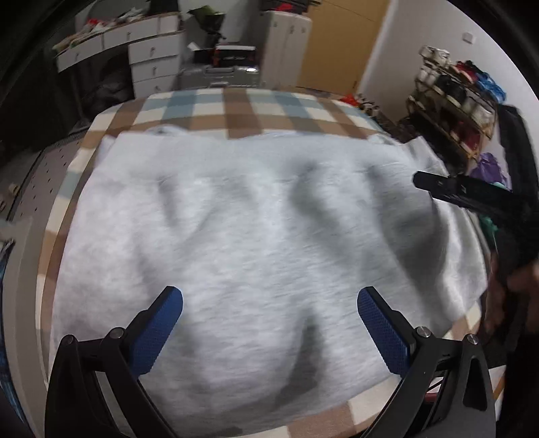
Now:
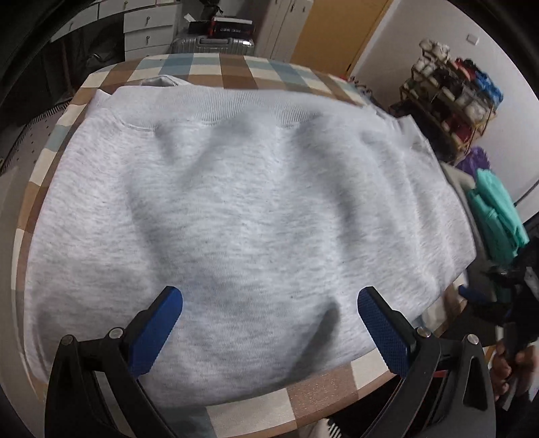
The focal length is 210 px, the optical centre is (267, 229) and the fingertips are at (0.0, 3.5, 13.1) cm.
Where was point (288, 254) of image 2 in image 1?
[283, 315]
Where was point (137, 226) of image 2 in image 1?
[148, 288]
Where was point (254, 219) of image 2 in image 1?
[251, 284]
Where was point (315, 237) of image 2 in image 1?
[310, 299]
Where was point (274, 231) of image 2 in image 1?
[269, 295]
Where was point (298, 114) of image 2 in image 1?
[297, 166]
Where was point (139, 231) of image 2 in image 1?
[150, 293]
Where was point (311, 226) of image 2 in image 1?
[306, 289]
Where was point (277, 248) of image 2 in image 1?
[272, 309]
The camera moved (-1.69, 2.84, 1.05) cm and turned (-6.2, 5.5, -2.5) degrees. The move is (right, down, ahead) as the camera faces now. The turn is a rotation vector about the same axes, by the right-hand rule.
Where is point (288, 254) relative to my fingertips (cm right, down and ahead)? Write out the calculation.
In image 1: (283, 315)
Lens distortion: too large to triangulate
Depth ≈ 12.5 cm
Right of the camera = (x − centre x) × depth / focal length = (288 − 267) × 12.5 / 210 = 1.2 cm
Down from the camera = (y − centre y) × depth / focal length = (254 − 229) × 12.5 / 210 = 1.5 cm
Offset = (right, down, depth) − fingertips = (1.2, 1.5, 12.5) − (0.0, 3.5, 13.1) = (1.2, -2.0, -0.6) cm
Is that point where the fingertips would close? no
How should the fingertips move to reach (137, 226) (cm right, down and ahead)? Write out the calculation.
In image 1: (148, 288)
Lens distortion: too large to triangulate
Depth ≈ 11.6 cm
Right of the camera ≈ -8.3 cm
Down from the camera ≈ -0.2 cm
Offset = (right, down, depth) − fingertips = (-8.3, -0.2, 11.6) − (0.0, 3.5, 13.1) = (-8.3, -3.7, -1.5) cm
Is that point where the fingertips would close? no
